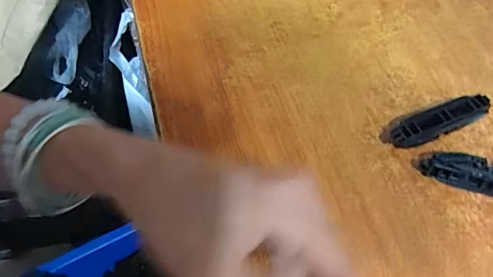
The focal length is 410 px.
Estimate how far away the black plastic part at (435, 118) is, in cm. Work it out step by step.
Edge pixels: (381, 140), (490, 103)
Physical span ≈ 8.1 cm
Span in the image = √((490 - 381)² + (140 - 103)²) = 115 px
Distance = focal length × physical span / span in the image = 410 × 8.1 / 115 = 28.9 cm
